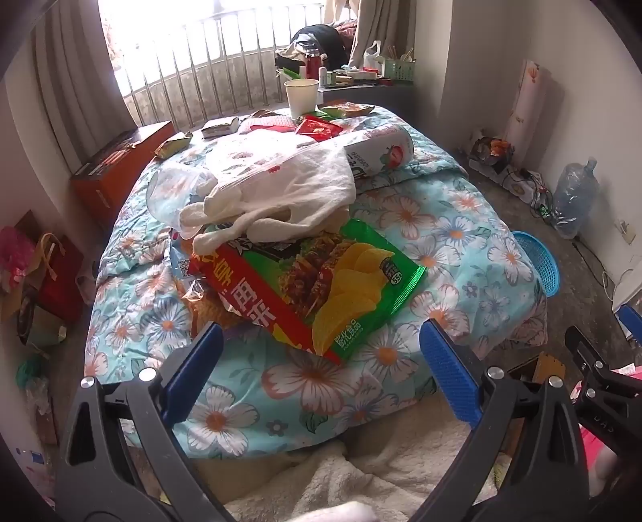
Of the point at (326, 292) and the point at (378, 96), which lies nearer to the camera? Tell me briefly. Answer: It looks like the point at (326, 292) is nearer.
i need the depth for the point at (348, 282)
I need it in cm. Tell me briefly. Answer: Approximately 20.3 centimetres.
The point at (324, 159) and the point at (378, 96): distance, in cm? Tell me briefly. Answer: Estimated: 110.4 centimetres.
Estimate the distance between the camera and the point at (380, 376). I need it in cm. Tell me briefly. Answer: Maybe 18.2 centimetres.
